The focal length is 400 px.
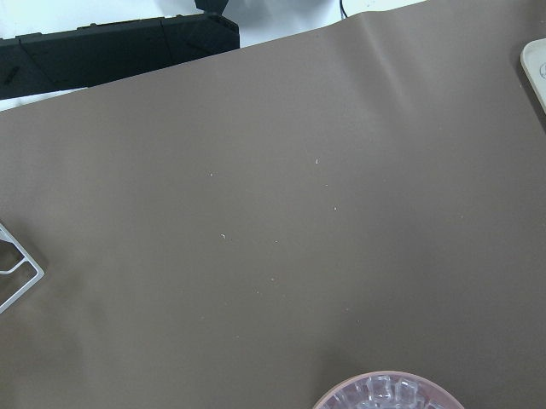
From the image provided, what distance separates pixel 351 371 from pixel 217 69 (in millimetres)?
450

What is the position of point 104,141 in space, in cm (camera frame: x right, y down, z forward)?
(-23.0, -9.0, 54.1)

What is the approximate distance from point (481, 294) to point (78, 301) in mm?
515

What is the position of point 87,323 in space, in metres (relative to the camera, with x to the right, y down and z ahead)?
(-0.226, 0.142, 0.482)

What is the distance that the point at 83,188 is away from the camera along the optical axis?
0.52 meters

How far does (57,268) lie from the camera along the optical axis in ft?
1.63

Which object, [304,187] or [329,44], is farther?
[329,44]

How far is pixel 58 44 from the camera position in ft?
1.74

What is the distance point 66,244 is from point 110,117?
0.18 meters

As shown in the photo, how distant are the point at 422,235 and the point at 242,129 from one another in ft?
0.94

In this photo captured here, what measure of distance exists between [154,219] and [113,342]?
15.7cm

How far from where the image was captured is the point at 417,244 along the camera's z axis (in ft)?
1.75

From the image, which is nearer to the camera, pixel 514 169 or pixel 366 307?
pixel 366 307

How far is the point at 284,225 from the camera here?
0.53m

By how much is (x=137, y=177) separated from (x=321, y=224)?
0.25 metres

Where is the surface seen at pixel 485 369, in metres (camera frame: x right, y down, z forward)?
(0.267, 0.206, 0.499)

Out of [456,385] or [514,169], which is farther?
[514,169]

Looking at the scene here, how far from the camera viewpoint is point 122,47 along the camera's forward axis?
1.835ft

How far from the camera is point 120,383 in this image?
0.47 meters

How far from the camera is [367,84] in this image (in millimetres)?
590

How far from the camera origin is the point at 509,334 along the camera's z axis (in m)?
0.51
